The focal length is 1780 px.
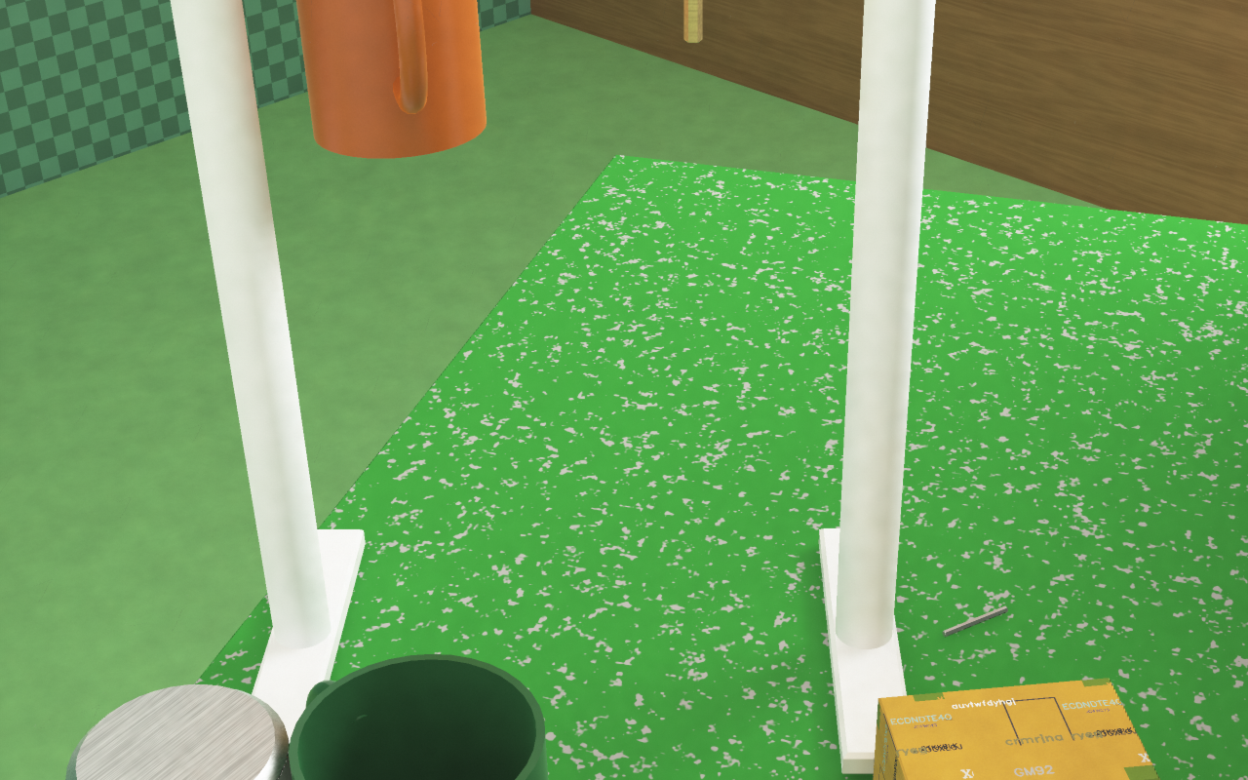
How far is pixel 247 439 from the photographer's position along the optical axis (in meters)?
0.743

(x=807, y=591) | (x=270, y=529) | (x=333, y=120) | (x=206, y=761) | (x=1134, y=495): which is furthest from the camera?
(x=1134, y=495)

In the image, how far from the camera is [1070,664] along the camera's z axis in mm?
793

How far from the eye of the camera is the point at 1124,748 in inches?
26.66

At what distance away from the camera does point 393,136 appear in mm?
672

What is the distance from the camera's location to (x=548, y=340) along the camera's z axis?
3.453ft

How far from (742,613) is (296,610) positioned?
204 millimetres

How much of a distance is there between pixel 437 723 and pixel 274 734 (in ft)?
0.218

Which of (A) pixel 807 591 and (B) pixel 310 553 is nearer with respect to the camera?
(B) pixel 310 553

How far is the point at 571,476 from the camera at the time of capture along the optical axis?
3.053ft

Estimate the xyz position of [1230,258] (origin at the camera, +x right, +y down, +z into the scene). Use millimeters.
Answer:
(381, -82, 1119)

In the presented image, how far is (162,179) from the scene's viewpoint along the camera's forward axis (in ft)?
11.051

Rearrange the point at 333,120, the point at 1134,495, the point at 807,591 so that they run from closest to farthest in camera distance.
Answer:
the point at 333,120 < the point at 807,591 < the point at 1134,495

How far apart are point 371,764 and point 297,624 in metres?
0.155

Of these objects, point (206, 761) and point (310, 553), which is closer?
point (206, 761)

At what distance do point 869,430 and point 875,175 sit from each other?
4.45 inches

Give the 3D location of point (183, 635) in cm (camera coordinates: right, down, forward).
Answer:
(-54.5, 30.4, 220.7)

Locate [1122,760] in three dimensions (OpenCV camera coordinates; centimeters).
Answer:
(18.8, 14.0, 67.1)

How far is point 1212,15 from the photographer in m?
2.867

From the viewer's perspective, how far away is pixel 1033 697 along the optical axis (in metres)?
0.703

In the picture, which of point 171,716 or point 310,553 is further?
point 310,553

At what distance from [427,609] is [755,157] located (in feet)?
8.622

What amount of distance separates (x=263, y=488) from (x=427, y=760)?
15.7 centimetres
